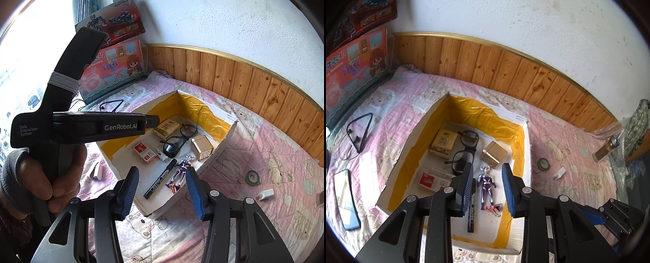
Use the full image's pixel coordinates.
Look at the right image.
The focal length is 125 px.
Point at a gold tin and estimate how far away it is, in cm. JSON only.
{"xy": [493, 154], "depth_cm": 30.6}
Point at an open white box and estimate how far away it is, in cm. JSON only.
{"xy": [528, 154], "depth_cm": 24.3}
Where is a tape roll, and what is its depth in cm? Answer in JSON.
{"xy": [543, 162], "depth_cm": 38.4}
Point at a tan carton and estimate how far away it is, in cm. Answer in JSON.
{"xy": [444, 141], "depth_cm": 31.3}
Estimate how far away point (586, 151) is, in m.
0.513
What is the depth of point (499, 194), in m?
0.287
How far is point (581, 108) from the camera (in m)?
0.549
